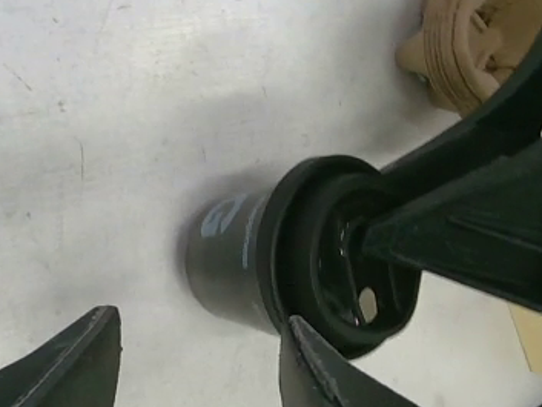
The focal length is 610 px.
Under 4.9 inches from the camera, the cup located at (234, 263)?
[A] Yes [B] No
B
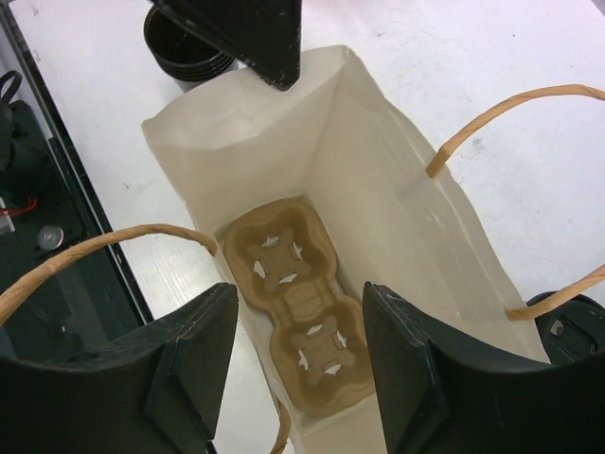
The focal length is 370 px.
Under 6 inches from the camera, pixel (326, 342)?
[A] No [B] Yes
A
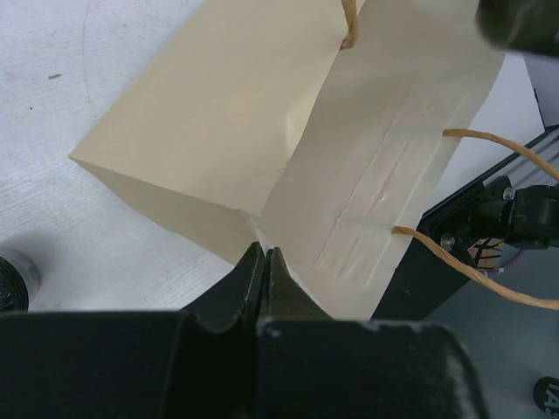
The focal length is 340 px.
Under 30 inches from the camera, pixel (511, 223)?
[A] Yes [B] No
A
